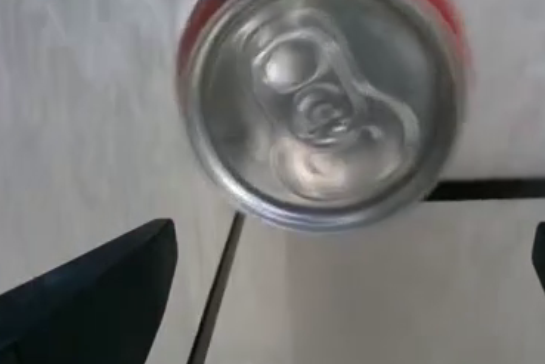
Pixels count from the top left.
**Question:** The gripper should point straight at the red canned beverage @ (324, 55). How far must it move in each in-plane direction?
**Answer:** left: 0.8 cm, up: 4.2 cm

